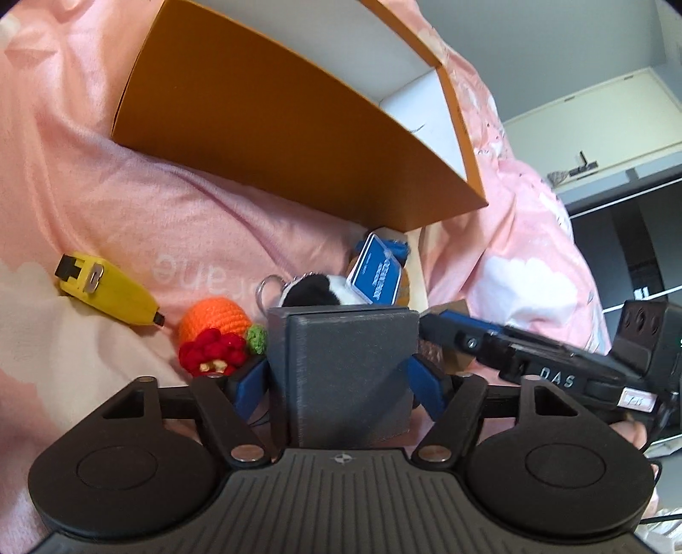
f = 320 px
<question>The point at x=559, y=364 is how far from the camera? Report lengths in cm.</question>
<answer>around 13.5 centimeters</answer>
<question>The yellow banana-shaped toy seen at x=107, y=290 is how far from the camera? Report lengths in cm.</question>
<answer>around 10.9 centimeters</answer>
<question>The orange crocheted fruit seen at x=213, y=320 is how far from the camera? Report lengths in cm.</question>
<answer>around 15.5 centimeters</answer>
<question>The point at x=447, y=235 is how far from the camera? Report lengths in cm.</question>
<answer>around 38.4 centimeters</answer>
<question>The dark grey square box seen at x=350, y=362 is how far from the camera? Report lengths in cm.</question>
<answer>around 12.4 centimeters</answer>
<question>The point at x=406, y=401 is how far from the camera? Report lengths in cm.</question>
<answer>around 13.7 centimeters</answer>
